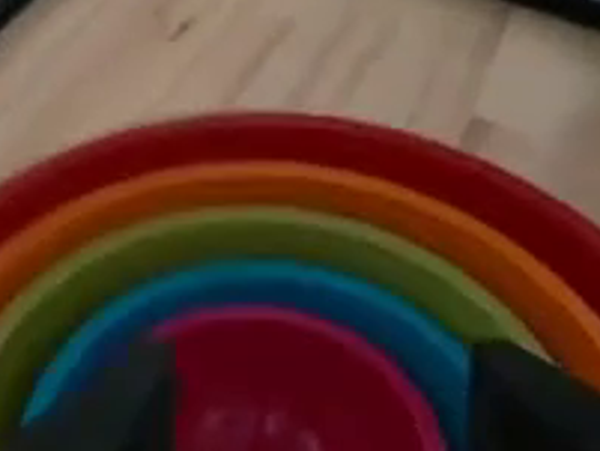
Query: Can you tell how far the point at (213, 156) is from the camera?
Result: About 0.337 metres.
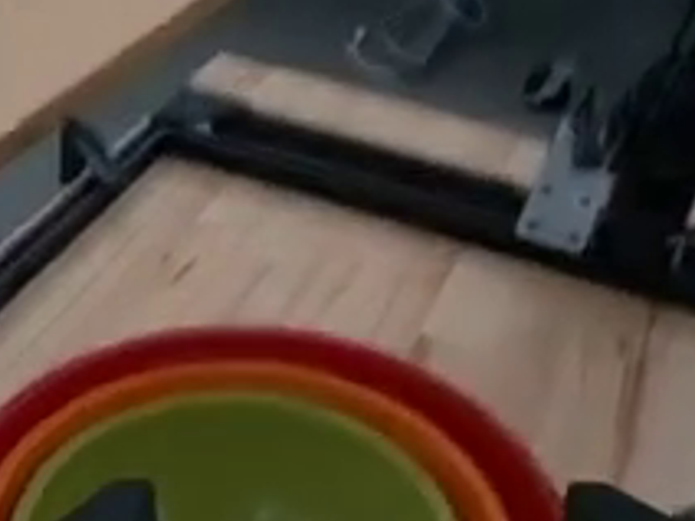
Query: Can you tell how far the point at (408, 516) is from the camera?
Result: About 0.470 metres.
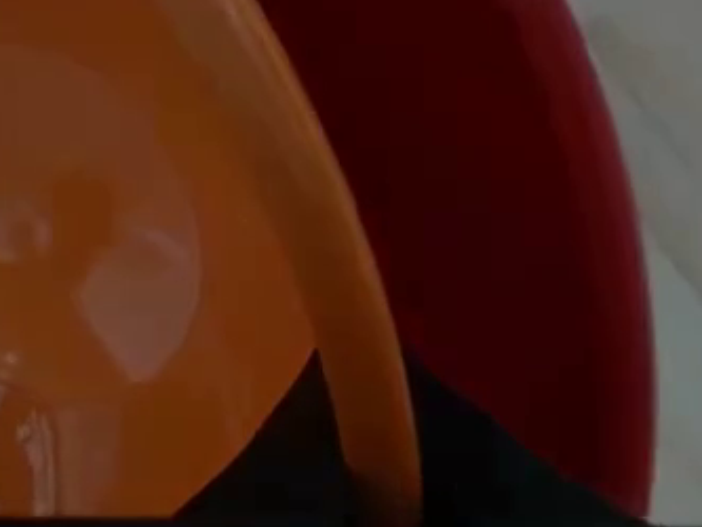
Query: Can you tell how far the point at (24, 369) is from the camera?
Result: About 0.142 metres.
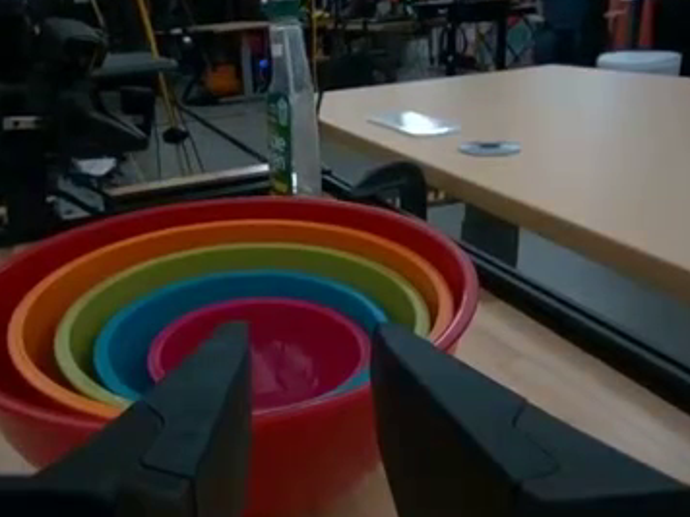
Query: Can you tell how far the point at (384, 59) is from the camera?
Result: About 3.487 metres.
